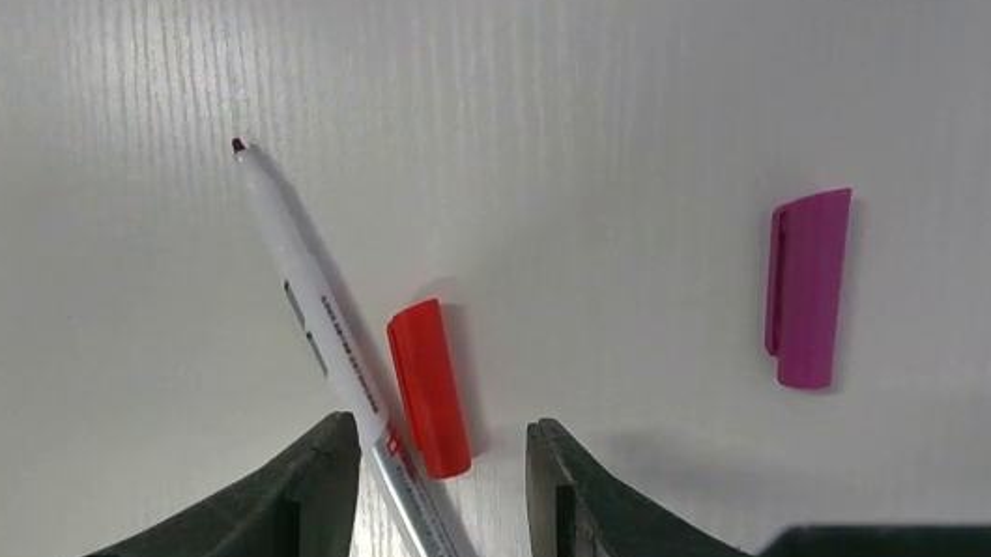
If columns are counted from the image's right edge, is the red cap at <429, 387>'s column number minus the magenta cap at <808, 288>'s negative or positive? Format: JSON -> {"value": "positive"}
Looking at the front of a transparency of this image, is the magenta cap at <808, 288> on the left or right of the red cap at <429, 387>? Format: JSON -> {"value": "right"}
